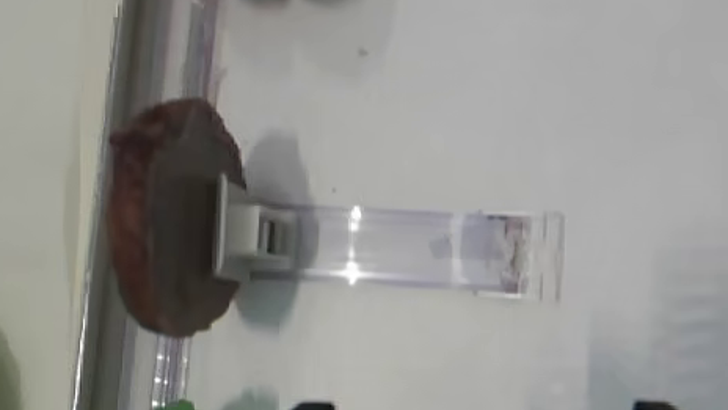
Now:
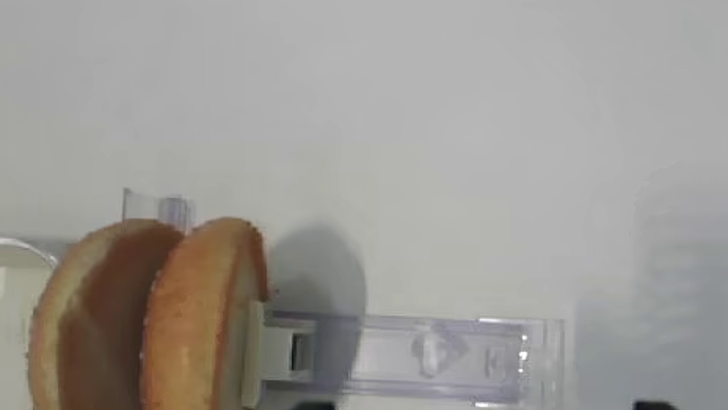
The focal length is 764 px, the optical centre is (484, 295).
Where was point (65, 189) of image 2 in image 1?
out of view
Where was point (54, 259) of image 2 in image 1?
out of view
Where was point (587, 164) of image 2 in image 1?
out of view
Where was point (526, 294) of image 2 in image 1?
out of view
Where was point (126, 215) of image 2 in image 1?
out of view
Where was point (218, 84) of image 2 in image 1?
out of view
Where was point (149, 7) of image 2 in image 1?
out of view
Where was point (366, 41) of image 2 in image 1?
out of view
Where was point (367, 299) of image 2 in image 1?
out of view
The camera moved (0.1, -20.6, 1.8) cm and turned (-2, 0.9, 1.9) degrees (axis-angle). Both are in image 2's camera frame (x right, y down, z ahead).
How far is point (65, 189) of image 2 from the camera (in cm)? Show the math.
Match in image 1: out of view, so can't triangulate
Estimated depth ≈ 34.2 cm
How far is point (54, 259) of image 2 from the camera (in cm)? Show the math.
Match in image 1: out of view, so can't triangulate
Estimated depth ≈ 31.8 cm
